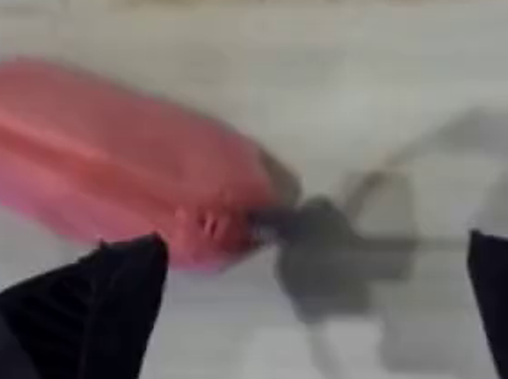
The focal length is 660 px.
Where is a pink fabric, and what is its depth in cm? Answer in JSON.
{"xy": [122, 168], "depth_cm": 29.2}
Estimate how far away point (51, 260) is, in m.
0.390
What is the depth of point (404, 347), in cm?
35.9
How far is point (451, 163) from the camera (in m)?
0.352
